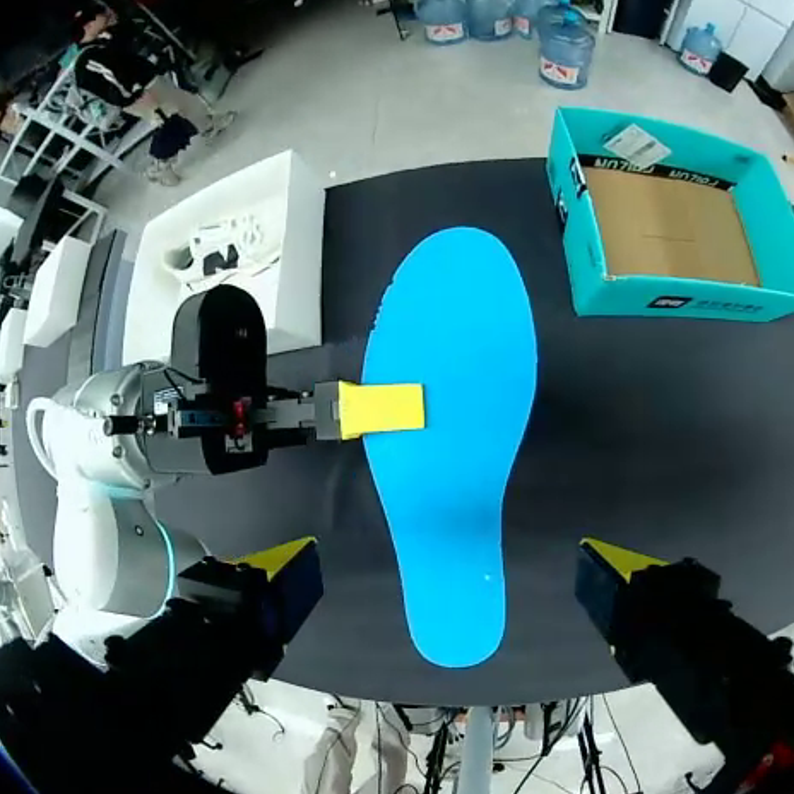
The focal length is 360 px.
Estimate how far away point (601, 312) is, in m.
0.47
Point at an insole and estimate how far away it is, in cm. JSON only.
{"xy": [452, 334], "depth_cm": 17.6}
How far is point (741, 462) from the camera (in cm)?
46.5
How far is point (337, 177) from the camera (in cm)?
135.0
